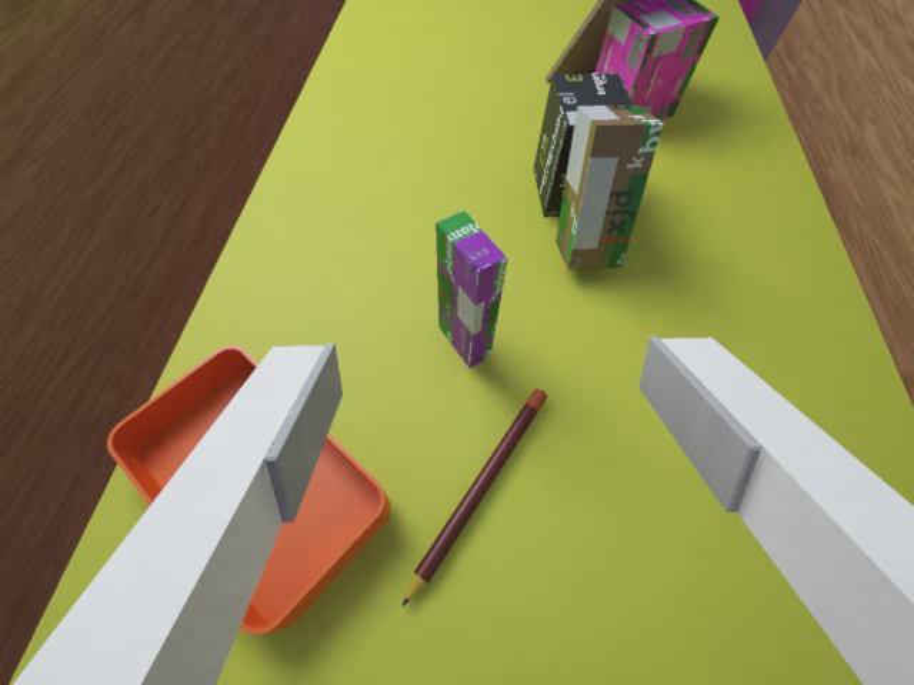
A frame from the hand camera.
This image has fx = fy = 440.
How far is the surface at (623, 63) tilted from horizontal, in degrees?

90

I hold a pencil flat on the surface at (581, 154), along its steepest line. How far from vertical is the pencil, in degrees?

0

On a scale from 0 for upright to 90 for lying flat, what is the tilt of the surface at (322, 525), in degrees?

90

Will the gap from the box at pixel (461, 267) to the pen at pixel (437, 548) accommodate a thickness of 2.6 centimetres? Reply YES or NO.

YES

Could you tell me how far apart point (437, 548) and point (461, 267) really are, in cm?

15.2

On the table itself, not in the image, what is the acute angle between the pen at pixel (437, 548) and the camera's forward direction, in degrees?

33

